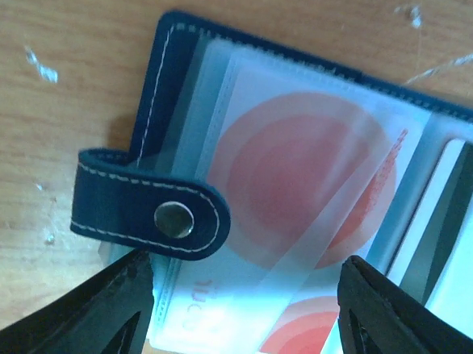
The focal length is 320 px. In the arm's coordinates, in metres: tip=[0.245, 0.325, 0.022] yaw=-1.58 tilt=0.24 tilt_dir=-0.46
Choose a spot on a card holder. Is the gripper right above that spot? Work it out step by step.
Card holder: pixel (298, 138)
Where the gripper would land: (250, 266)
Gap right in the picture ≈ 0.013 m
Gap up in the picture ≈ 0.040 m
Picture right, in the arm's axes = (cos(yaw), sin(yaw)) = (cos(-1.58), sin(-1.58)) = (-0.009, -1.000)
Picture up, in the arm's axes = (-sin(yaw), cos(yaw)) = (1.000, -0.009)
Move = gap right · picture right + gap up · picture up = 0.013 · (-0.009, -1.000) + 0.040 · (1.000, -0.009) = (0.040, -0.013) m
New position = tip + move = (0.245, 0.325) + (0.040, -0.013) = (0.285, 0.312) m
Length of the move = √(0.040² + (-0.013)²) = 0.042 m
Lined up (within 0.02 m)? 0.042 ≥ 0.02, so no
